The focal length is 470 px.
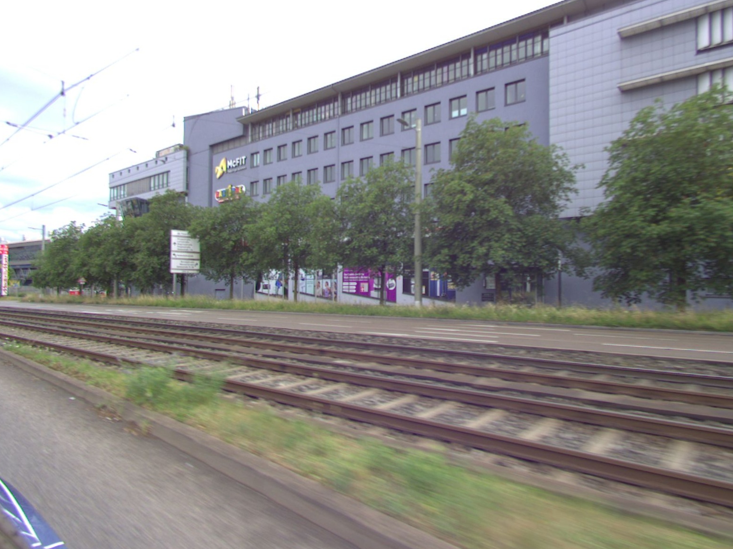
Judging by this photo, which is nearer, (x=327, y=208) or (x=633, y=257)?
(x=633, y=257)

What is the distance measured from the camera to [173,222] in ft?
156

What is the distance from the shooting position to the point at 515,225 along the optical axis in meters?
22.3

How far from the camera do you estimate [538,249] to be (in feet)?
74.9

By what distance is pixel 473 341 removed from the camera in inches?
499

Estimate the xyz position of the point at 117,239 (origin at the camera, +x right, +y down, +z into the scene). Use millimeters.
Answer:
(-26345, -3629, 51467)

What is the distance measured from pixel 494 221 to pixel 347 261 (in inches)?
544

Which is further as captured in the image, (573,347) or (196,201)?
(196,201)

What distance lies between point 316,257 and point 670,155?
864 inches

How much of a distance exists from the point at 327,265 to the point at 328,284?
21290 millimetres

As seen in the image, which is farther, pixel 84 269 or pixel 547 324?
pixel 84 269

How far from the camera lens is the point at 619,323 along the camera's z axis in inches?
697

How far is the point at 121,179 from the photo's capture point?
267 ft

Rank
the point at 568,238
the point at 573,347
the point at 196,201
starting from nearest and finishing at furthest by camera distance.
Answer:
1. the point at 573,347
2. the point at 568,238
3. the point at 196,201

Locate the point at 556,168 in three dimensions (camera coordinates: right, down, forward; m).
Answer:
(9.90, -5.36, 24.09)

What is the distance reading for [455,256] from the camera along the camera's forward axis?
2457 centimetres

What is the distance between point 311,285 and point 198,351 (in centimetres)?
4095

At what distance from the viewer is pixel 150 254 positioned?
46.0 metres

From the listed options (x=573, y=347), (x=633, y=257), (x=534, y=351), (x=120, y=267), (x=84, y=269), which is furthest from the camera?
(x=84, y=269)

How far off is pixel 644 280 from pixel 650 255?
1244mm

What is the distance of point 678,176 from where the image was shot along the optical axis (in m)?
18.0

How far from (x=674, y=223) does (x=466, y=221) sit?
908 cm

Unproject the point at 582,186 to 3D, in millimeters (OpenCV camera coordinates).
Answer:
(14974, -5945, 31953)
